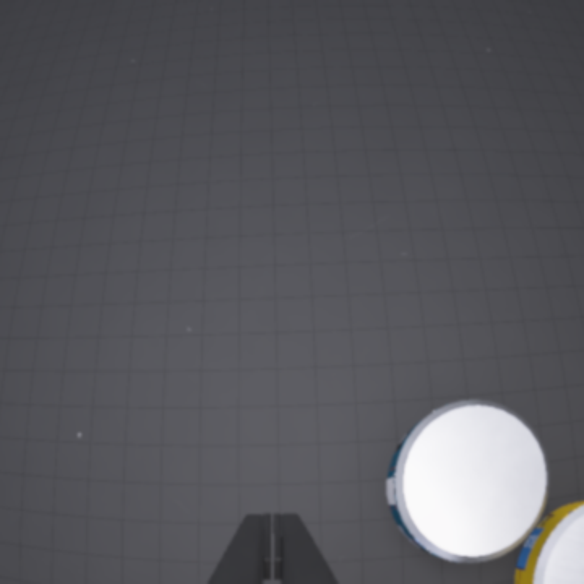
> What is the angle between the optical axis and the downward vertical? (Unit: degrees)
23°
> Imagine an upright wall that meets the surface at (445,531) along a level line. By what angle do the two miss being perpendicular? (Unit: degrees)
0°
